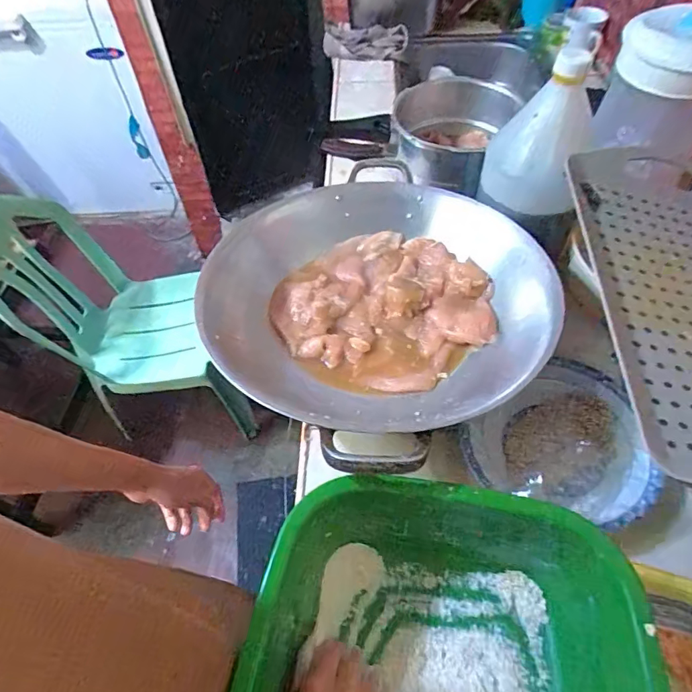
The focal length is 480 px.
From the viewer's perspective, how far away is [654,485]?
1.690 feet

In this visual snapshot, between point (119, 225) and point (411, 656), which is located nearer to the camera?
point (411, 656)

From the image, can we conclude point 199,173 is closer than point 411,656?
No

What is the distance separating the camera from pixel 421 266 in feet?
2.294

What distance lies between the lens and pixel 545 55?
43.20 inches

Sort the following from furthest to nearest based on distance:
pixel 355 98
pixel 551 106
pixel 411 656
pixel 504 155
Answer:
pixel 355 98, pixel 504 155, pixel 551 106, pixel 411 656

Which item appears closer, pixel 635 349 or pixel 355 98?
pixel 635 349

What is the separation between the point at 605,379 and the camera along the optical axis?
58.9cm

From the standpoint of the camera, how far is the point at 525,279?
0.612m

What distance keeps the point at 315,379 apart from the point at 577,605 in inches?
14.22

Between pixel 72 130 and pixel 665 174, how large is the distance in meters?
1.994

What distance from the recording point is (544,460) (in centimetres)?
55.5

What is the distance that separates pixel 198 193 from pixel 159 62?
424 millimetres

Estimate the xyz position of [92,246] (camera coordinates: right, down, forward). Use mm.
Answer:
(-708, -278, 1329)

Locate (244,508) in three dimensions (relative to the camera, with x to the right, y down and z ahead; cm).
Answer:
(-29.4, 47.1, 137.7)

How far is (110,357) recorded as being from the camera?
1.276m

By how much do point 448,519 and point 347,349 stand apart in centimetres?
26.3

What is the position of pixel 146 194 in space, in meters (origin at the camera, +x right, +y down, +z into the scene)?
(-0.832, -0.631, 1.983)

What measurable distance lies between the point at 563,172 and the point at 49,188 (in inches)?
82.99

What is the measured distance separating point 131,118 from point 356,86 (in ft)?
3.257

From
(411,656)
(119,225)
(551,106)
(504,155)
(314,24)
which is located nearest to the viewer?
(411,656)

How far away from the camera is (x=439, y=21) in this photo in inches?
51.57

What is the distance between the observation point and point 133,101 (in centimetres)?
166.9
